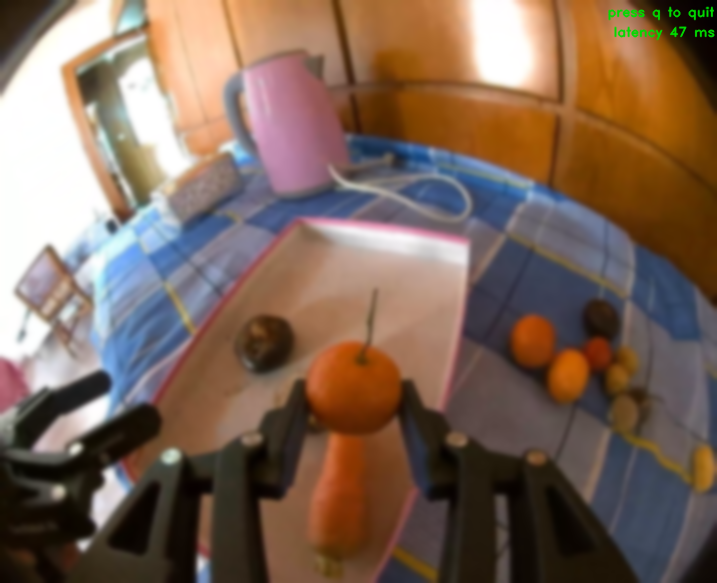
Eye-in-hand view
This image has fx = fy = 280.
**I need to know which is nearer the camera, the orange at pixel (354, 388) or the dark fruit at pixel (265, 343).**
The nearer one is the orange.

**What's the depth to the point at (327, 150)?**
14.4 inches, roughly.

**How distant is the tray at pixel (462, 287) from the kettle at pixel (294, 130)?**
Straight line: 12.6 inches.

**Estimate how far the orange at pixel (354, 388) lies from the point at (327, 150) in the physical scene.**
Roughly 15.1 inches.

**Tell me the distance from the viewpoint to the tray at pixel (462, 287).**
About 8.3 inches.

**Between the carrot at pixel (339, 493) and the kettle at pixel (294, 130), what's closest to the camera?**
That's the carrot.

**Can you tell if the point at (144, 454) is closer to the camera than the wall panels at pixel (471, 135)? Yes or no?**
Yes

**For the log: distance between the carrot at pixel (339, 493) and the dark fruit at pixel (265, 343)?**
Approximately 4.6 inches.

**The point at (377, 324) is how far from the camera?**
Maybe 8.6 inches.

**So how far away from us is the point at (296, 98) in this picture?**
About 11.6 inches.

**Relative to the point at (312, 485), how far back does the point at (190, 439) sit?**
1.0 inches farther.

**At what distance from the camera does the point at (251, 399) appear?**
It's roughly 7.5 inches from the lens.

